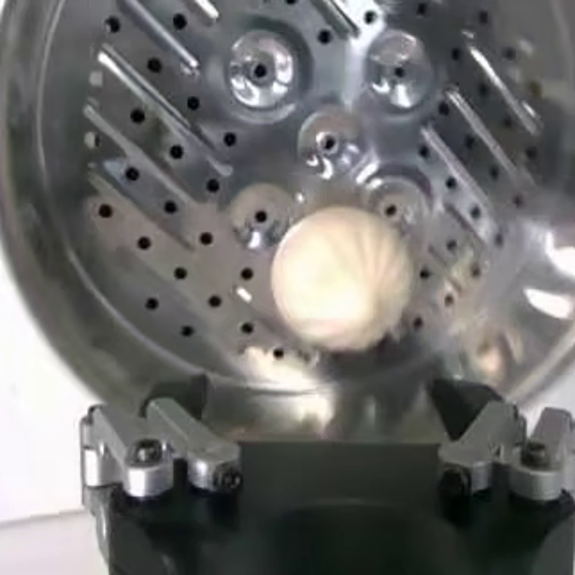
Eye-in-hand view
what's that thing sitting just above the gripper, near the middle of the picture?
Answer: it's a round, pale cream thing that looks like a bun.
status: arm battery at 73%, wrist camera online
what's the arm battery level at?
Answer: the arm battery is at 73%.
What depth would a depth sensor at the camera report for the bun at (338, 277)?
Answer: 28.7 centimeters
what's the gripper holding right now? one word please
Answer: nothing
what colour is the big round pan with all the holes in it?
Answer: shiny silver
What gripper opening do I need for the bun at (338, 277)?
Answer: 7.1 centimeters
